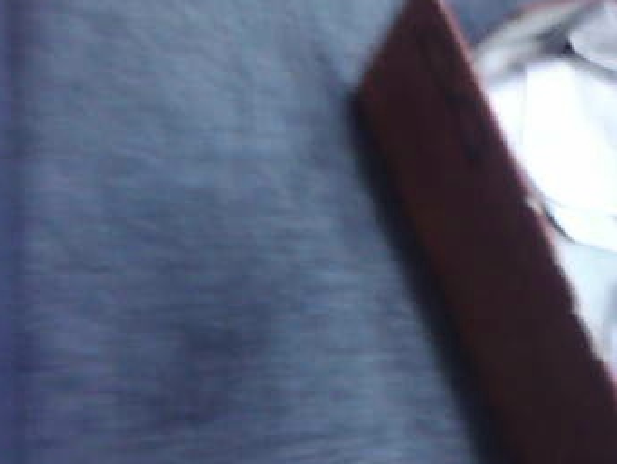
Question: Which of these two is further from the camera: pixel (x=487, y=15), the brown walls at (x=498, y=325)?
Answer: pixel (x=487, y=15)

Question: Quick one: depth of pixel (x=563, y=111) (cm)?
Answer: 20.6 cm

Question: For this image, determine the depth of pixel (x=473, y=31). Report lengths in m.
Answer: 0.218 m

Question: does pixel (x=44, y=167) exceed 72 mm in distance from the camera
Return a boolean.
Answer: true

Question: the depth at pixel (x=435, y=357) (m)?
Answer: 0.187 m

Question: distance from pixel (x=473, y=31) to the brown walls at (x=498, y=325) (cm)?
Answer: 8.7 cm

